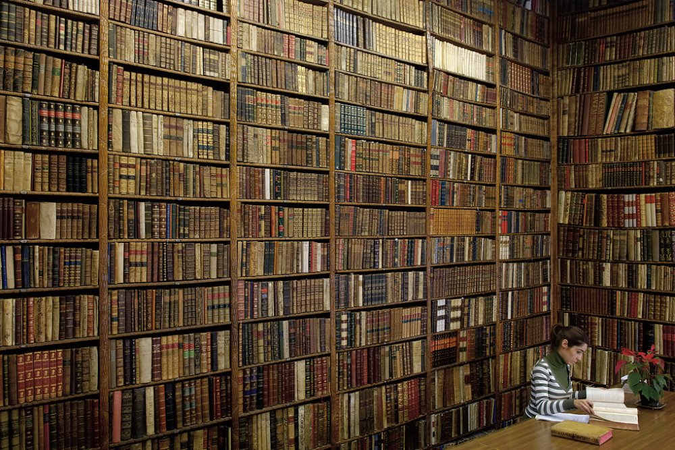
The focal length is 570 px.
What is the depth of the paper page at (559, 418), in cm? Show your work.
Edges: (535, 416), (589, 418)
True span: about 26.6 cm
Span in pixels = sqrt((589 - 535)^2 + (418 - 416)^2) = 54 px
Depth = focal length * true span / span in pixels = 570 * 26.6 / 54 = 280.8 cm
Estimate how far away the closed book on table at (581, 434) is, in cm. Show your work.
Edges: (551, 426), (611, 437)
True span: about 26.7 cm
Span in pixels = sqrt((611 - 551)^2 + (437 - 426)^2) = 61 px
Depth = focal length * true span / span in pixels = 570 * 26.7 / 61 = 249.5 cm
